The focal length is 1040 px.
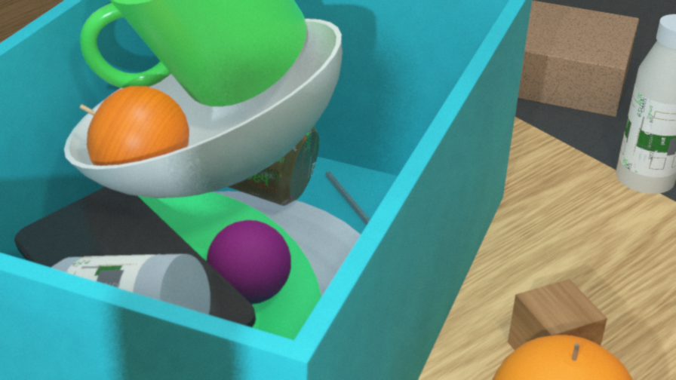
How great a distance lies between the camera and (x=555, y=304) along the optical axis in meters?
0.618

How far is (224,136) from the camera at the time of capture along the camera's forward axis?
536mm

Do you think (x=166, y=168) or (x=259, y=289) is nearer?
(x=166, y=168)

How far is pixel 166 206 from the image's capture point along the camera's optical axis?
24.96 inches

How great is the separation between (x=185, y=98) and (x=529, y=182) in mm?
274

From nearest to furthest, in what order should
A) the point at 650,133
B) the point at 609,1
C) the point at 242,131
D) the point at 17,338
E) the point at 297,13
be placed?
the point at 17,338, the point at 242,131, the point at 297,13, the point at 650,133, the point at 609,1

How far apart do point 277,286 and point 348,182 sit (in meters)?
0.204

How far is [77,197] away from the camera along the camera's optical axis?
27.13 inches

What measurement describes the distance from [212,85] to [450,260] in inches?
7.01

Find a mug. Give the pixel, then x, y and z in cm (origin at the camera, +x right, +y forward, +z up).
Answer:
(204, 44), at (-7.7, 59.8, 8.4)

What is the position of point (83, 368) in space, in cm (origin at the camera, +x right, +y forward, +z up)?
(-10.8, 44.0, -7.6)

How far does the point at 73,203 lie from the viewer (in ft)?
1.995

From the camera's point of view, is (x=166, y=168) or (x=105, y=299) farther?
(x=166, y=168)

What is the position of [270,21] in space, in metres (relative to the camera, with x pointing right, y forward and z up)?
(-0.040, 0.612, 0.099)

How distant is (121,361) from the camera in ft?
1.403

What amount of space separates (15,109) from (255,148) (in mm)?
154

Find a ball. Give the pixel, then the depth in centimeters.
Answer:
(251, 258), 57.8 centimeters

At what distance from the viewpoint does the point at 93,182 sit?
27.76 inches

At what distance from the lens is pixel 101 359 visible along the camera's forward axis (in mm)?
432
